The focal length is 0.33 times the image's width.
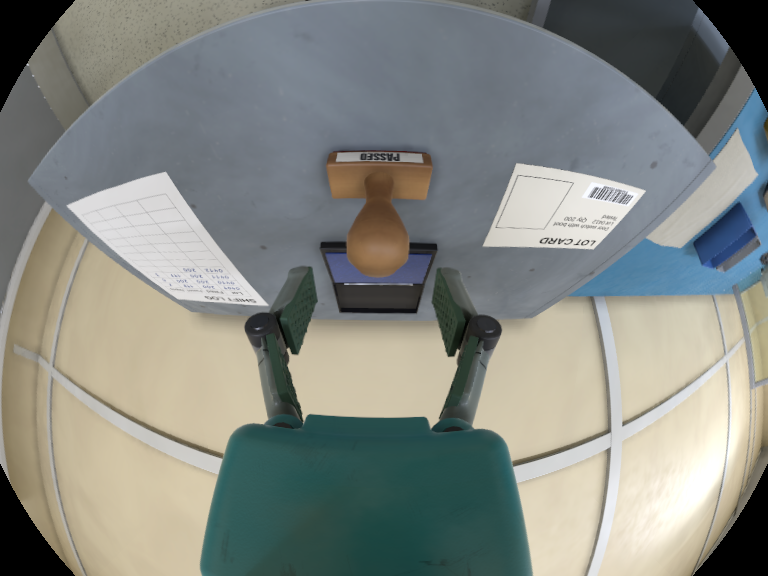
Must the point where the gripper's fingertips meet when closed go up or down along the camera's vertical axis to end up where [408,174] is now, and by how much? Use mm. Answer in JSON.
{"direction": "up", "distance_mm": 70}

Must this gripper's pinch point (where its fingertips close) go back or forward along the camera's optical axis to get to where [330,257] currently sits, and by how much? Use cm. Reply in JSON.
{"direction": "forward", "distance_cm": 10.1}

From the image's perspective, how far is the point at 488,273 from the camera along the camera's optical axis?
0.290m

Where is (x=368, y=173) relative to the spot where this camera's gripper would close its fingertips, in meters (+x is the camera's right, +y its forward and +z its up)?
(-0.004, 0.001, 0.070)

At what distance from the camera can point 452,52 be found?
0.080 meters

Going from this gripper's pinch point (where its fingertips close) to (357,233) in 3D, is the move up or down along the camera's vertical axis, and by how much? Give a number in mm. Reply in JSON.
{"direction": "up", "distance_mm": 28}

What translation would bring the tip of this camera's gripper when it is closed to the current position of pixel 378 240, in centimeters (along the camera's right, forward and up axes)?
(0.3, -2.6, 2.4)

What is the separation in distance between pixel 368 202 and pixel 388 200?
1.1 cm

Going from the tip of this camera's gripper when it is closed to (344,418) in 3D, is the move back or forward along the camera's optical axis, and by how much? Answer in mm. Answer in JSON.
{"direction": "back", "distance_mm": 78}

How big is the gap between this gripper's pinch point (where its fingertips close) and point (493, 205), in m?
0.124

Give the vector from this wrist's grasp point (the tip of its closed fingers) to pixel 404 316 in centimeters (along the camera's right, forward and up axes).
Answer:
(4.1, 30.7, -4.6)

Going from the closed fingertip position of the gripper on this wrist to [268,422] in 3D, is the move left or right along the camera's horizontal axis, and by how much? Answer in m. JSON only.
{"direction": "left", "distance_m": 0.029}

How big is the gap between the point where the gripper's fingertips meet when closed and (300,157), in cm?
9.9

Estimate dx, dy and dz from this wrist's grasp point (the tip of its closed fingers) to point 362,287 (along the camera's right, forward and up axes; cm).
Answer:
(-2.1, 18.1, 0.4)

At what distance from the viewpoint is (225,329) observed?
46.9 cm

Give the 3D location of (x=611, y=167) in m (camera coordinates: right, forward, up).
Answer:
(0.172, 0.122, 0.091)

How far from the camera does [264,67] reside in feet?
0.271

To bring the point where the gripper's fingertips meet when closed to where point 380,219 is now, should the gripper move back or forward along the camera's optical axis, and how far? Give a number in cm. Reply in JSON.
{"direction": "back", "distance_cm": 2.2}

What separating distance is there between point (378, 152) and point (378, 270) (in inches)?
2.89
